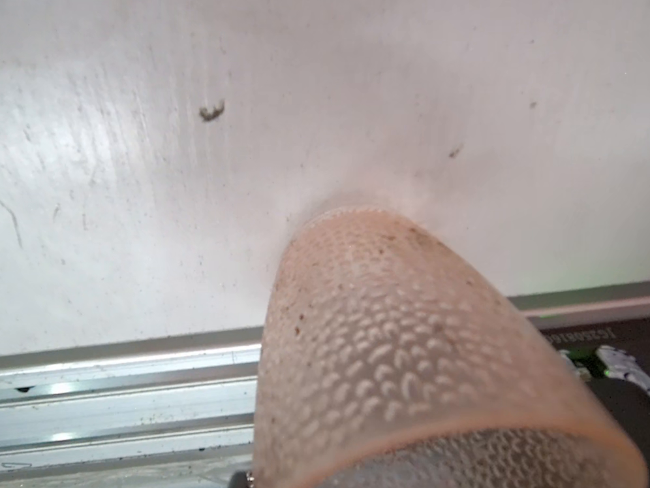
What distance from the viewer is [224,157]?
12.1 cm

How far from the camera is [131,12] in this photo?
0.097 m

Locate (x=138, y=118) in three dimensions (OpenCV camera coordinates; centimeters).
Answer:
(-5.0, -3.1, 11.0)

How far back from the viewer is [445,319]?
0.094 meters

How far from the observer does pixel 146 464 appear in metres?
0.189

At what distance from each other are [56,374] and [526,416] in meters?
0.154

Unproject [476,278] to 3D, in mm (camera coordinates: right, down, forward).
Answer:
(35, 8, 114)

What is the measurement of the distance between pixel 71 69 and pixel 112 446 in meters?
0.152

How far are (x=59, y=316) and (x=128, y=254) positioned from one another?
37mm

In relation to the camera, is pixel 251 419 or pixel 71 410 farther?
pixel 251 419

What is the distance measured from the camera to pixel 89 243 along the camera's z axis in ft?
0.416

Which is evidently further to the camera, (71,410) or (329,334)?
(71,410)

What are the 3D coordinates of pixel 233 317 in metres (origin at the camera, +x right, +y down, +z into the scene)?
(-0.034, 0.025, 0.155)

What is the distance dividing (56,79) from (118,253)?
5.1cm

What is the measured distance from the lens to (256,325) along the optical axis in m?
0.158

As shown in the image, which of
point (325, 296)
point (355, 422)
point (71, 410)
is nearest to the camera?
point (355, 422)

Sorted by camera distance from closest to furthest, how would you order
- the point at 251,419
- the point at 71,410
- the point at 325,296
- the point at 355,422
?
1. the point at 355,422
2. the point at 325,296
3. the point at 71,410
4. the point at 251,419

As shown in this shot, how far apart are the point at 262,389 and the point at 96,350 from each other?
0.293ft

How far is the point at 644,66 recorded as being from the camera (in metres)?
0.133

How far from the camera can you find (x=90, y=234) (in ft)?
0.412

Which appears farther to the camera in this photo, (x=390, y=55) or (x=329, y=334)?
(x=390, y=55)

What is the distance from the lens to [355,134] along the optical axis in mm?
126

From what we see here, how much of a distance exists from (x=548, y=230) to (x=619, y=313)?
6.1cm
